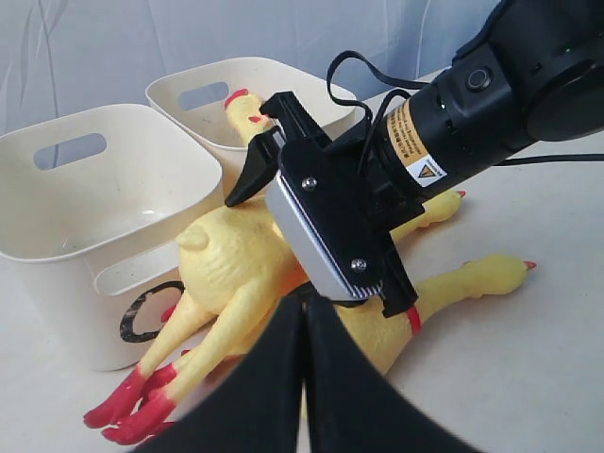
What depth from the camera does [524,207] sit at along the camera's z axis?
0.563 meters

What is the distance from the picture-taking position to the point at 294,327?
0.097m

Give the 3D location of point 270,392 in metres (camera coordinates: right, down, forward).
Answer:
(-0.005, 0.030, 0.074)

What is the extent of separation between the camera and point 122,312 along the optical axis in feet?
1.205

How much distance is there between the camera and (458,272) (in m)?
0.420

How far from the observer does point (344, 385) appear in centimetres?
7.6

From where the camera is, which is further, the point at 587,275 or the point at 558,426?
the point at 587,275

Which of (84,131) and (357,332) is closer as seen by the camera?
(357,332)

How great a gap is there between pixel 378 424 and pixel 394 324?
0.296 metres

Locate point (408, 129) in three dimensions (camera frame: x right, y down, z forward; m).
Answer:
(0.057, -0.040, 0.246)

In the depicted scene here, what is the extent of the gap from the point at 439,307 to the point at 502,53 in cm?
23.6

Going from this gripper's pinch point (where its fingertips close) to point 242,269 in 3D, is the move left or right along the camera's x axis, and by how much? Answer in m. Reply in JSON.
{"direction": "left", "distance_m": 0.043}

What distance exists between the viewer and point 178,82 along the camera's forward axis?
2.007 ft

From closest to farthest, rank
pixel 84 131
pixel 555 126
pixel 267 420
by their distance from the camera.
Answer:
pixel 267 420 → pixel 555 126 → pixel 84 131

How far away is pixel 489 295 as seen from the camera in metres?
0.453

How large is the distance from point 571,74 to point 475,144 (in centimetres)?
5.2

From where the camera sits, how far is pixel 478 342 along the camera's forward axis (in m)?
0.412

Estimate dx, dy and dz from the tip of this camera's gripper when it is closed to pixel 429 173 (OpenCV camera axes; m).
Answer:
(0.067, -0.049, 0.129)

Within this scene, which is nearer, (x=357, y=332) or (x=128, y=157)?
(x=357, y=332)

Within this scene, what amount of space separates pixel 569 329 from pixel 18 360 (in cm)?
49.4

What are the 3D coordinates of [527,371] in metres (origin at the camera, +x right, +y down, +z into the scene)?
(0.186, 0.137, 0.387)

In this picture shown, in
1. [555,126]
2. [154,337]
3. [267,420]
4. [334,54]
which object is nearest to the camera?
[267,420]

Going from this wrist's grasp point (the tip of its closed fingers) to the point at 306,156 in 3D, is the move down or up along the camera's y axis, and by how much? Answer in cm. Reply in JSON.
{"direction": "up", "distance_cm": 5.8}

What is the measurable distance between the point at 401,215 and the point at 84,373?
0.317 metres

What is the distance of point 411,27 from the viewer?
3.117 feet

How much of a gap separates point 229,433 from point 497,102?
20.0 centimetres

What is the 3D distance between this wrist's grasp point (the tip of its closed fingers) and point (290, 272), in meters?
0.215
